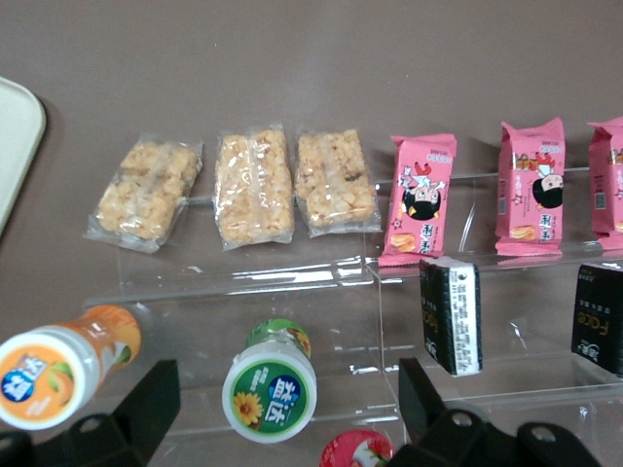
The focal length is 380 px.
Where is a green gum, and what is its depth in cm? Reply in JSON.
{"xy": [271, 390], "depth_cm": 21.5}
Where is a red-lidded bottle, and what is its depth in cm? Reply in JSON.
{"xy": [355, 449], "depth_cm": 22.1}
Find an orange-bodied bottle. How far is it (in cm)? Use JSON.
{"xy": [60, 369], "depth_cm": 20.6}
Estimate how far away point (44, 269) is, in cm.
37.3
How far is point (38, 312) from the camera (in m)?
0.373
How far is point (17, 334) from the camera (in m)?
0.372
